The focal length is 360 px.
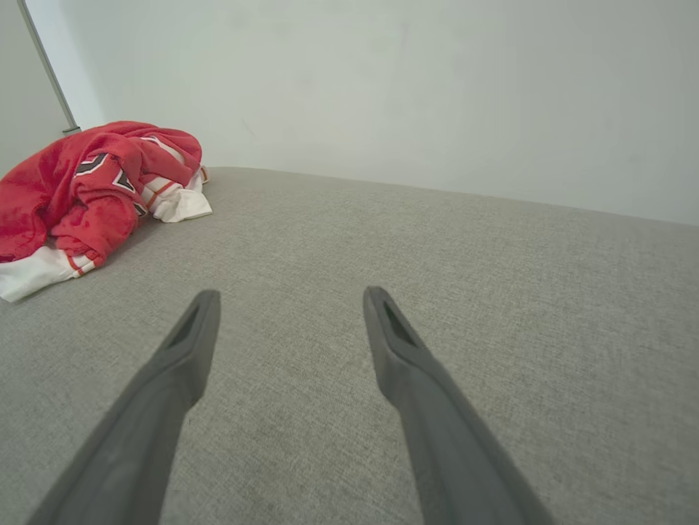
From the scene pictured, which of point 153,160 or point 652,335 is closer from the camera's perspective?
point 652,335

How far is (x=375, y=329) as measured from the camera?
0.10m

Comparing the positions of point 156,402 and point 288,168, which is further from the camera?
point 288,168

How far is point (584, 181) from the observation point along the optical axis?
456mm

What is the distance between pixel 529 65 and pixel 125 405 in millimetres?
508

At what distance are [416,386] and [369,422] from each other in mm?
80

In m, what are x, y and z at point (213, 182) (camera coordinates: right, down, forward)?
(-0.170, -0.101, 0.437)

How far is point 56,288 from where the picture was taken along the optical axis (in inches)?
10.11

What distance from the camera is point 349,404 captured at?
0.503 feet

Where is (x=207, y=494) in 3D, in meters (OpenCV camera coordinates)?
(-0.056, 0.092, 0.127)

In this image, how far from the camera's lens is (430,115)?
1.681ft

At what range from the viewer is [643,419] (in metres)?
0.14

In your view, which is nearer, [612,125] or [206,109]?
[612,125]

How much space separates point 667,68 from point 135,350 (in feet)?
1.73

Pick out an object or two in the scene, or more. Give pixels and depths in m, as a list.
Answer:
- garment (57, 197): 0.308 m

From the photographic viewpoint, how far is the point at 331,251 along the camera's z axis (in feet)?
0.84

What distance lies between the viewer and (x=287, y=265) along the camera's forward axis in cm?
24.7

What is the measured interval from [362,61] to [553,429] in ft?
1.71
